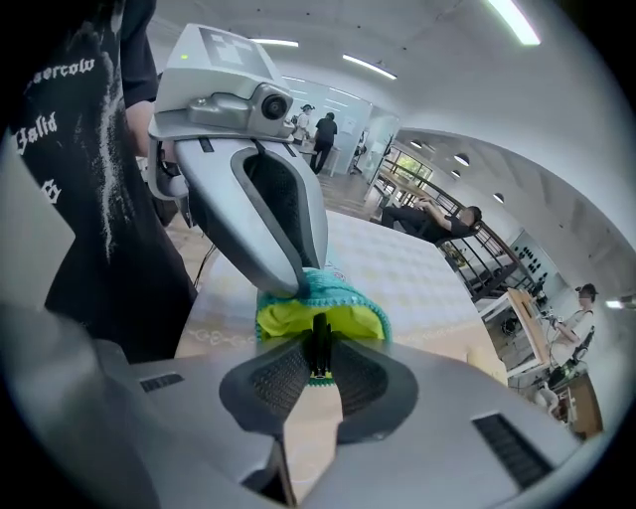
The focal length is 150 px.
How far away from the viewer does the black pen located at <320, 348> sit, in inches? 3.3 in
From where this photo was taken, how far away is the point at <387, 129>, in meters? 3.797 m
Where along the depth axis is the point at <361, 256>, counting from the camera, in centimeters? 37.6 cm
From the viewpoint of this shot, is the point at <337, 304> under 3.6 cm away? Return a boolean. false
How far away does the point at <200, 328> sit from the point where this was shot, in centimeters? 15.6 cm
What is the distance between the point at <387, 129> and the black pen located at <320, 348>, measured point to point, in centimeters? 606.9 cm
